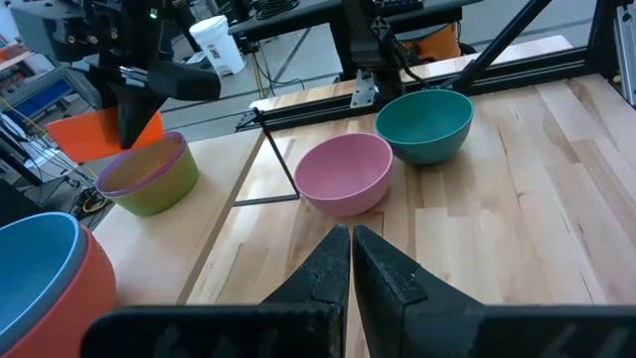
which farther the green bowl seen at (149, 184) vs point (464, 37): Point (464, 37).
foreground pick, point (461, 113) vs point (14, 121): Point (461, 113).
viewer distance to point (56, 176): 307cm.
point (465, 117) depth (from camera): 50cm.
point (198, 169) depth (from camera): 45cm.
